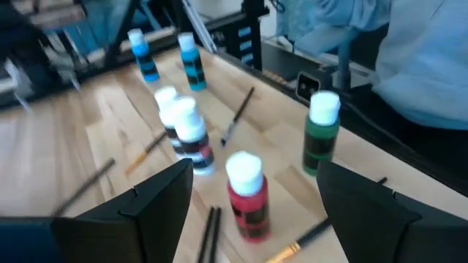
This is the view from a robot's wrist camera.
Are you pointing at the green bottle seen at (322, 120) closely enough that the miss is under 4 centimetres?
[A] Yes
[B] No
B
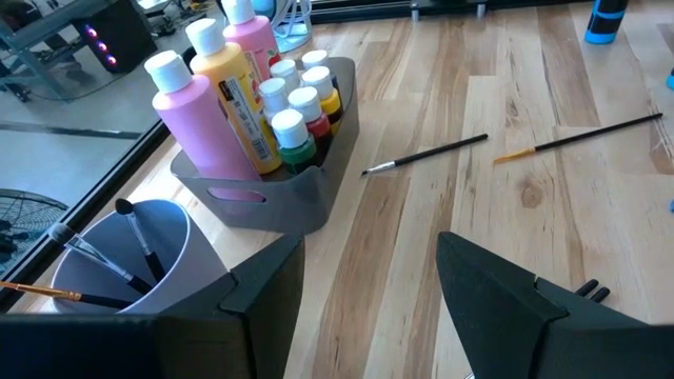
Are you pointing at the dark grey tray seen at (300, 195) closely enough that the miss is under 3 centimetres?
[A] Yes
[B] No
B
